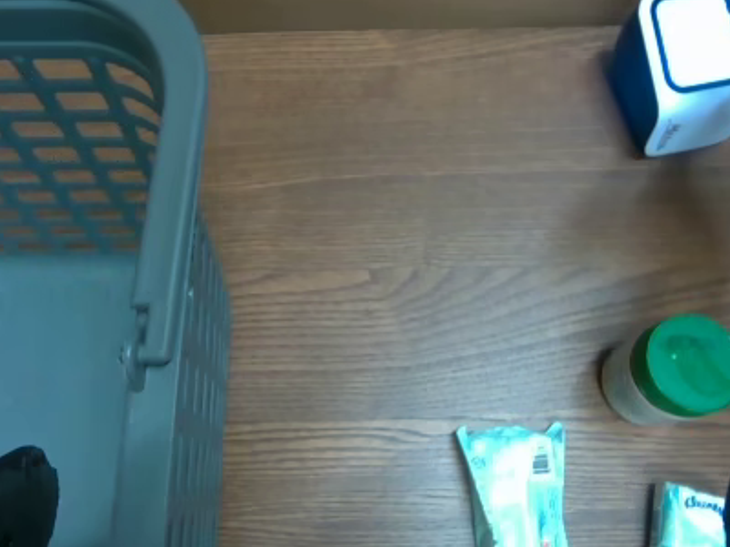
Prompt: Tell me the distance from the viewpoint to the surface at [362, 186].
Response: about 52.5cm

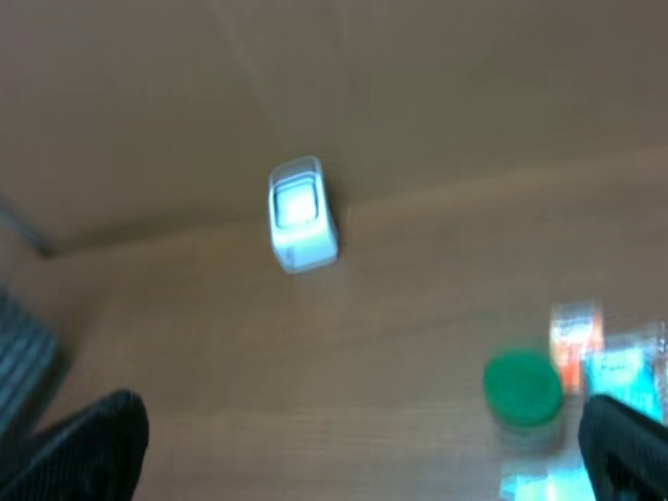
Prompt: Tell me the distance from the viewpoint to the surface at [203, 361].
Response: about 65.1cm

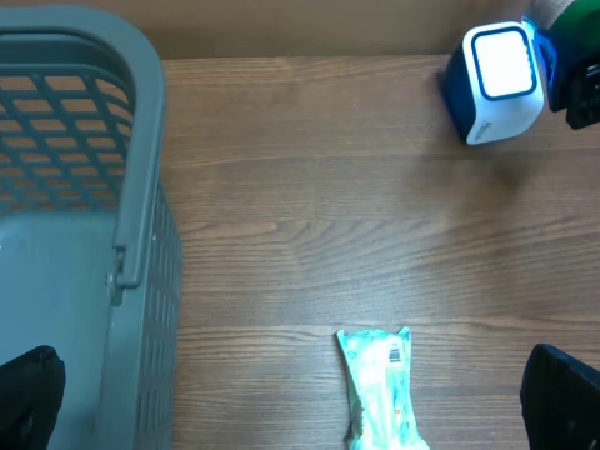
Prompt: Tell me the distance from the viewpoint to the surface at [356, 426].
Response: about 40.2cm

